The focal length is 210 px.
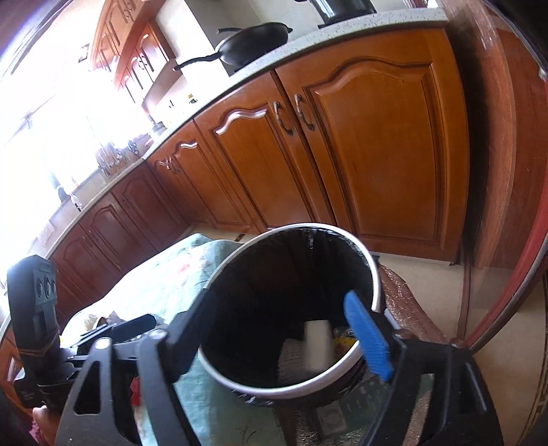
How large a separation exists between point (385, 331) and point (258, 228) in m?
1.029

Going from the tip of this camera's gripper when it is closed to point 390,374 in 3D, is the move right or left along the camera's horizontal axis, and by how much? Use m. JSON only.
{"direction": "right", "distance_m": 0.042}

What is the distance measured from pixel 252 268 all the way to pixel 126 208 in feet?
4.917

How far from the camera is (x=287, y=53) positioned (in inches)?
14.42

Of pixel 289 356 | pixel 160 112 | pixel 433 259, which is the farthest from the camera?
pixel 160 112

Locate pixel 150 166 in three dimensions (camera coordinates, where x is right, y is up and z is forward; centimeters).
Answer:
(-95.7, 52.3, 131.4)

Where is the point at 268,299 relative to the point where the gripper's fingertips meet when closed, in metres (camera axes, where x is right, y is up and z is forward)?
(-0.016, -0.056, 0.171)

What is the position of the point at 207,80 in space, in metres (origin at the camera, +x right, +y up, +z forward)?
(-0.388, 0.843, 0.870)

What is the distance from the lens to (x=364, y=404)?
0.804 feet

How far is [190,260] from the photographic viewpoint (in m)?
0.369

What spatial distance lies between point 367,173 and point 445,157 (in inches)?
9.02

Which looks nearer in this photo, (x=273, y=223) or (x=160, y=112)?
(x=273, y=223)

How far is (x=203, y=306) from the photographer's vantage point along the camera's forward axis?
0.337ft

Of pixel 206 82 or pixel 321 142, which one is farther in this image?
pixel 206 82

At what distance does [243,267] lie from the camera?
281 mm

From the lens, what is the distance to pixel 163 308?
0.297 metres

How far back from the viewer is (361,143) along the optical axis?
481 mm

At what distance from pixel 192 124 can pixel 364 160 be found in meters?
0.700

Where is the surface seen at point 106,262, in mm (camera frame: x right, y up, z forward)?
(-1295, -202, 1195)

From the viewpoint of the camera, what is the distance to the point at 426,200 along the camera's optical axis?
1.562 ft

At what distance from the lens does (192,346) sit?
8.4 cm

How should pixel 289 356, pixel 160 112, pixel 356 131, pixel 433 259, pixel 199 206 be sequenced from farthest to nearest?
pixel 160 112 > pixel 199 206 > pixel 433 259 > pixel 356 131 > pixel 289 356

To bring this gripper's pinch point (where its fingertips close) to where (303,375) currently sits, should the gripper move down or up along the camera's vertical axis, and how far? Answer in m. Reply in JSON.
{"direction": "down", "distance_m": 0.126}

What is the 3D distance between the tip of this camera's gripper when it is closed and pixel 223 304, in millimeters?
153

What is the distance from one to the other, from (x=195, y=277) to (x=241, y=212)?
2.520 ft

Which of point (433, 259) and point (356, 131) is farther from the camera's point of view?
point (433, 259)

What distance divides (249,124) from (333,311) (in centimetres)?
60.4
